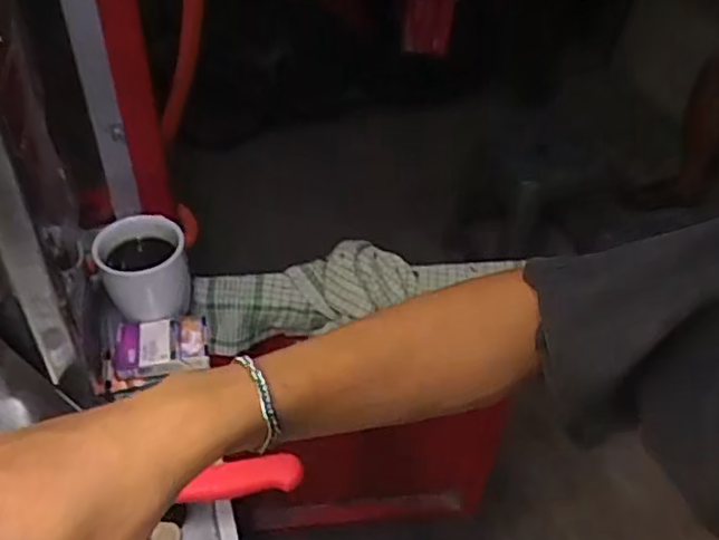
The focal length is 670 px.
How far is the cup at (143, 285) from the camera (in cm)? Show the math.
Edge pixels: (141, 214), (141, 322)
True span: about 10.7 cm
Span in pixels = 322 - 214 = 108 px
Distance from the camera = focal length * true span / span in pixels = 670 * 10.7 / 108 = 66.4 cm
